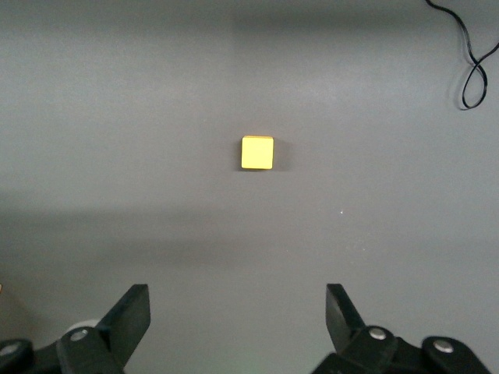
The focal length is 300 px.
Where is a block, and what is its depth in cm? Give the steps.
Position in the image: (257, 152)
Opposite edges: (257, 135), (257, 170)
Size in the image = 170 - 135 = 35 px
Real size ~ 5.6 cm
Depth = focal length * real size / size in the image = 300 * 5.6 / 35 = 48.0 cm
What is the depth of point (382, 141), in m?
0.532
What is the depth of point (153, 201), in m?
0.568
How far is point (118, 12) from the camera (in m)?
0.500
